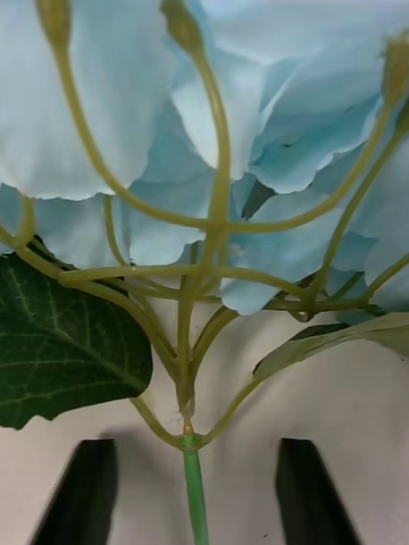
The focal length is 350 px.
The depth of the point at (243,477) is 0.112 m.
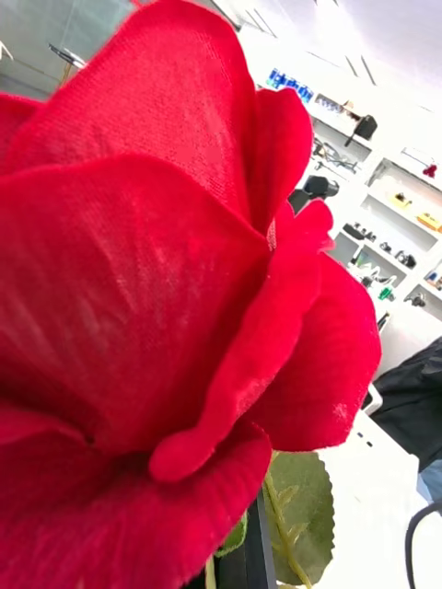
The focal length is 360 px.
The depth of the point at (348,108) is 4.684 m.
